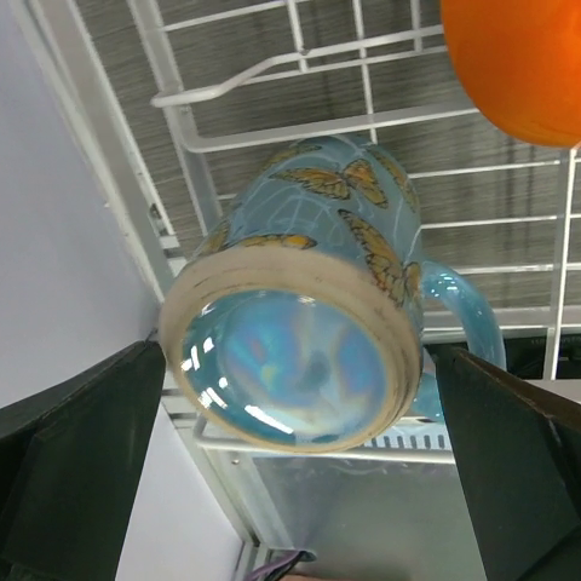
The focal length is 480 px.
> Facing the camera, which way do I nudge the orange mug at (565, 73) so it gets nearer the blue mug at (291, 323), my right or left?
Right.
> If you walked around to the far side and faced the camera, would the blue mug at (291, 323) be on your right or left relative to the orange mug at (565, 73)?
Right.
